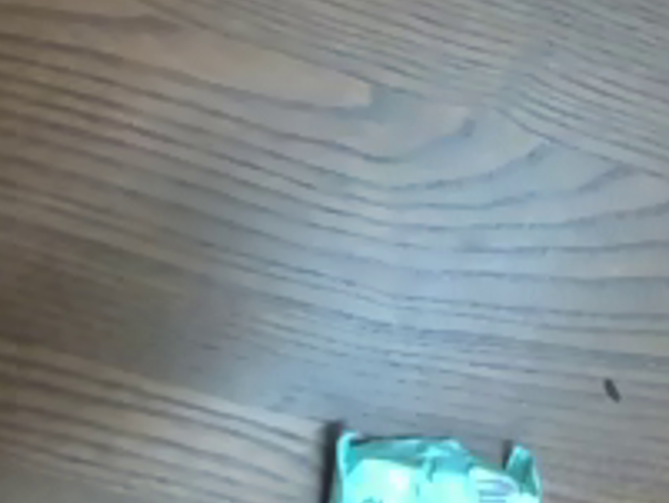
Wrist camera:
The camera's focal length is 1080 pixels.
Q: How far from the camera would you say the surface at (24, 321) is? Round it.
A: 0.38 metres or so.
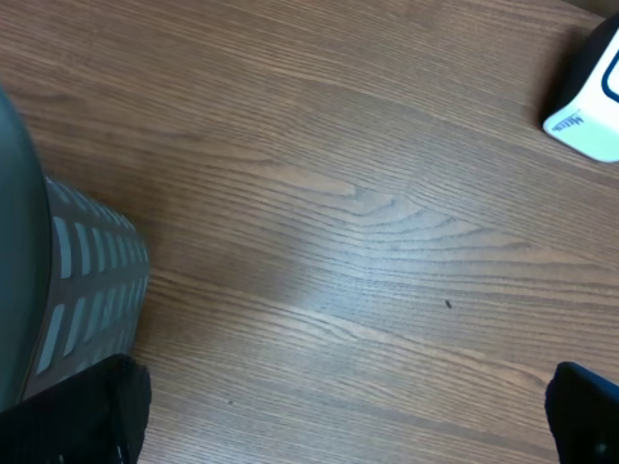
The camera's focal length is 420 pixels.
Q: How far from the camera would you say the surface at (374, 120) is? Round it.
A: 0.40 metres or so.
